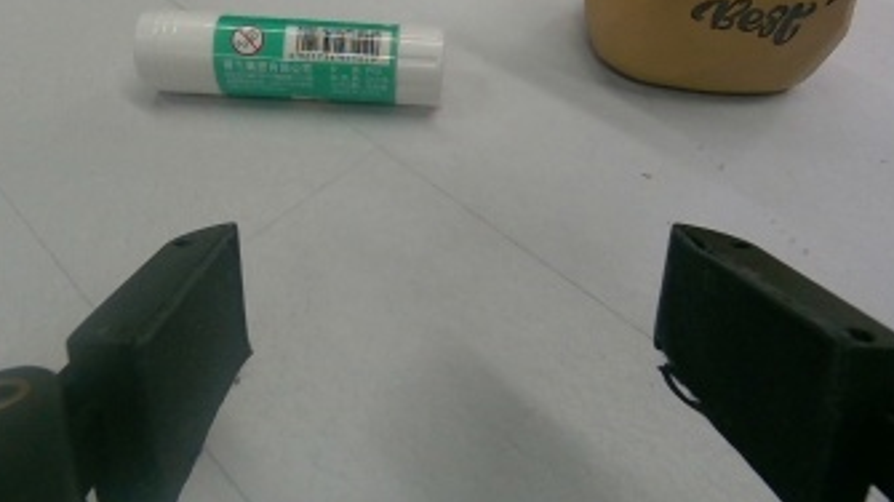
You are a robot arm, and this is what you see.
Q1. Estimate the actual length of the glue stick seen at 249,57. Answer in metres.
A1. 0.095

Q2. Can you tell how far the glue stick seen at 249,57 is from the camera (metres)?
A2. 0.178

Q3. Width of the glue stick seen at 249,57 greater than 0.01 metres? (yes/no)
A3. Yes

